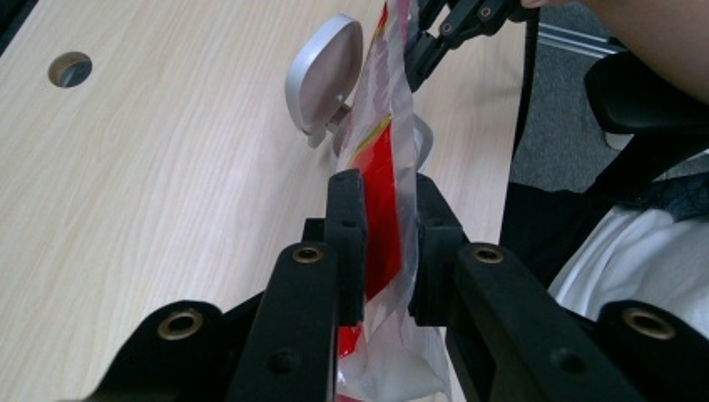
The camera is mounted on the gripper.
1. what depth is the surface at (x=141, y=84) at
About 413 mm
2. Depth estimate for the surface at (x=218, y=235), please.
About 363 mm
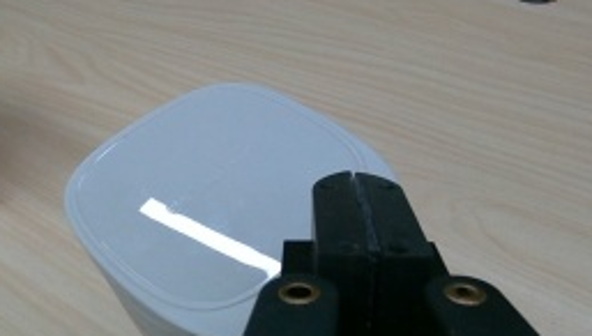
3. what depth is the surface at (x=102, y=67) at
About 381 mm
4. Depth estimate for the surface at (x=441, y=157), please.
About 293 mm
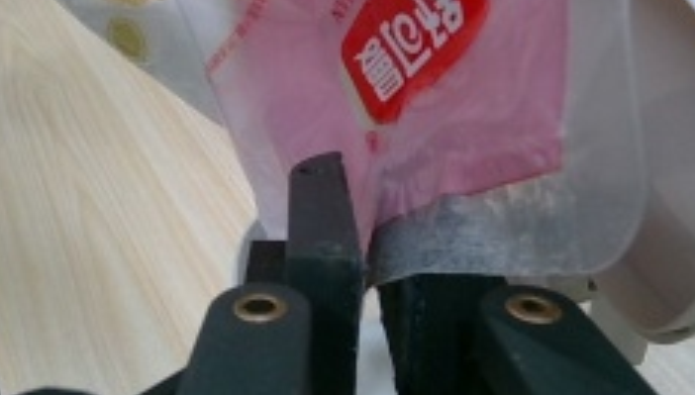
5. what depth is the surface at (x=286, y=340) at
About 69 mm
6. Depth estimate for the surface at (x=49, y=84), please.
About 390 mm
